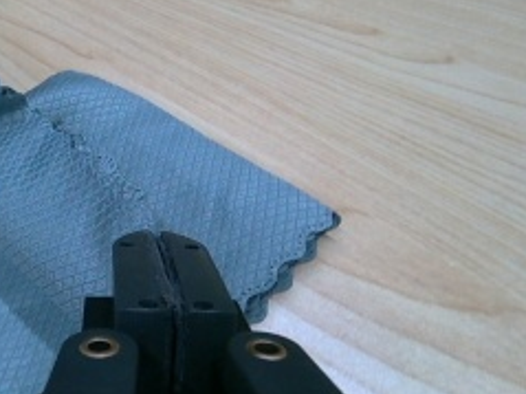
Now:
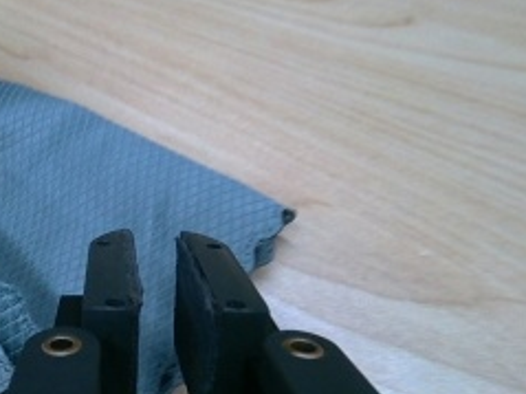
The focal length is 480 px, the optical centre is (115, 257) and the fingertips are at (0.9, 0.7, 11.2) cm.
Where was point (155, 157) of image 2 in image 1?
[215, 153]
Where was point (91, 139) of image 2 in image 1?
[159, 131]
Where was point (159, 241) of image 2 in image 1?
[219, 221]
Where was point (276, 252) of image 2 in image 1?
[317, 250]
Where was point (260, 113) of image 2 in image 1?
[307, 128]
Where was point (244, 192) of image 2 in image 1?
[297, 191]
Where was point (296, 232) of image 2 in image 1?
[337, 234]
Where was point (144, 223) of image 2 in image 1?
[205, 204]
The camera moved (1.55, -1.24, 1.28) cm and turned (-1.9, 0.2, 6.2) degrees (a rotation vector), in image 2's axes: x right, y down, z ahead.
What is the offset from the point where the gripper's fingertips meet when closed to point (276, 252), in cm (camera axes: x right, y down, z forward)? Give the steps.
In image 1: (317, 250)
Lens distortion: small
With the camera's turn undone = (317, 250) rotated by (1.9, -0.2, -6.2) degrees = (313, 212)
Shift in y = 212 - 252 = -40 px
Pixels from centre = 212 - 257 = -45 px
Depth = (focal length * move down - pixels from centre * move ahead) / shift = (480 * (-1.24) - (-45) * 1.28) / (-40) = (-595.2 - (-57.6)) / (-40) = -537.6 / (-40) = 13.4 cm
Right of the camera = (x - centre x) * depth / focal length = (276 - 115) * 13.4 / 480 = 4.5 cm
Down from the camera = (y - centre y) * depth / focal length = (252 - 257) * 13.4 / 480 = -0.1 cm
Offset = (right, down, depth) - fingertips = (4.5, -0.1, 13.4) - (0.9, 0.7, 11.2) = (3.6, -0.8, 2.2) cm
Would the fingertips close on that exact spot? no
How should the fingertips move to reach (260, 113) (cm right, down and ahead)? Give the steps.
In image 1: (307, 128)
Lens distortion: small
With the camera's turn undone = (307, 128) rotated by (1.9, -0.2, -6.2) degrees = (291, 91)
Shift in x = 291 - 260 = 31 px
Pixels from centre = 291 - 115 = 176 px
Depth = (focal length * move right - pixels from centre * move ahead) / shift = (480 * 1.55 - 176 * 1.28) / 31 = (744 - 225.28) / 31 = 518.72 / 31 = 16.7 cm
Right of the camera = (x - centre x) * depth / focal length = (260 - 115) * 16.7 / 480 = 5.0 cm
Down from the camera = (y - centre y) * depth / focal length = (113 - 257) * 16.7 / 480 = -5.0 cm
Offset = (right, down, depth) - fingertips = (5.0, -5.0, 16.7) - (0.9, 0.7, 11.2) = (4.1, -5.7, 5.5) cm
Would the fingertips close on that exact spot? no
